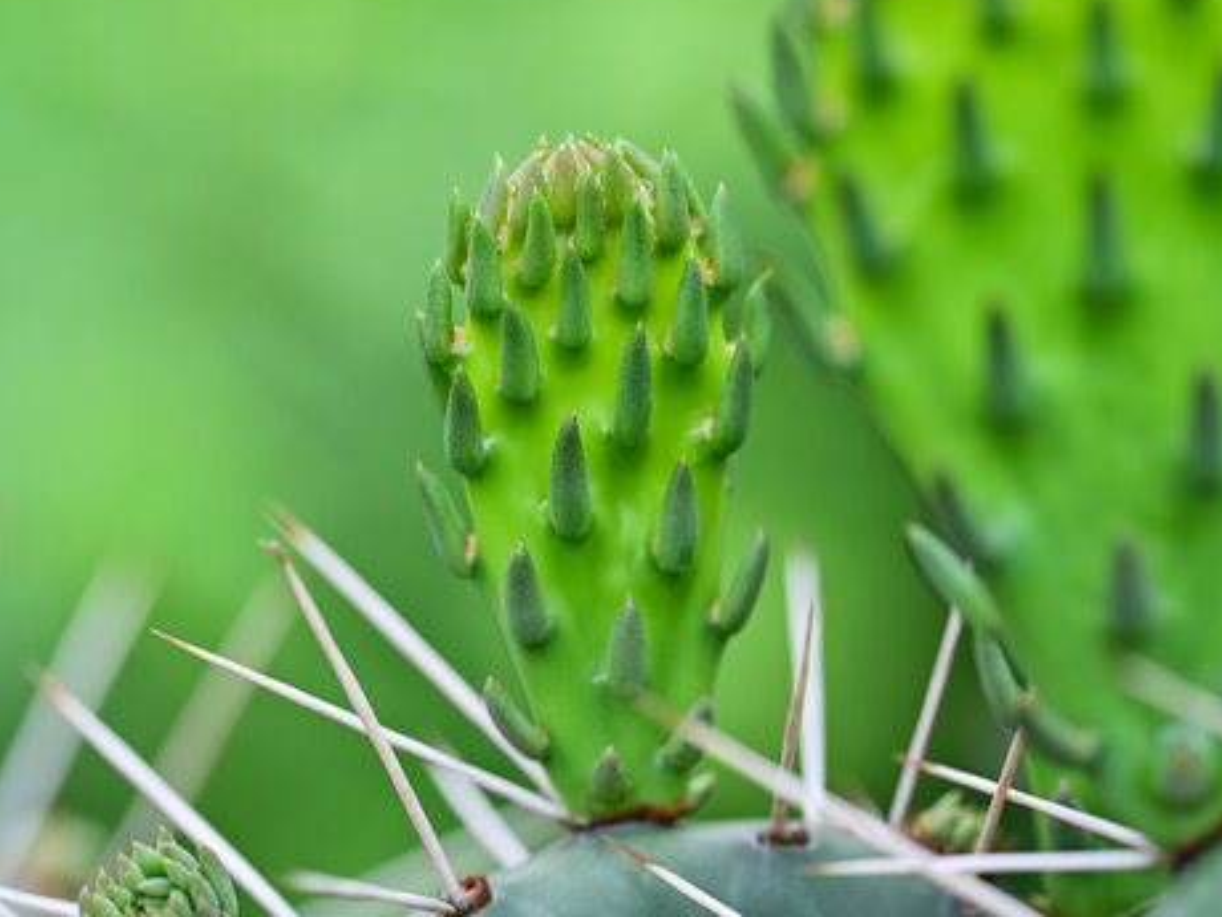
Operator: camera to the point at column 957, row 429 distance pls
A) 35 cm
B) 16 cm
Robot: B
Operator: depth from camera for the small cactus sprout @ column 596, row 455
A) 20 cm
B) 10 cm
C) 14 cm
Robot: A
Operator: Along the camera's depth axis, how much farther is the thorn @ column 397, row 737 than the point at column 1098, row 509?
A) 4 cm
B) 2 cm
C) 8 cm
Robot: A
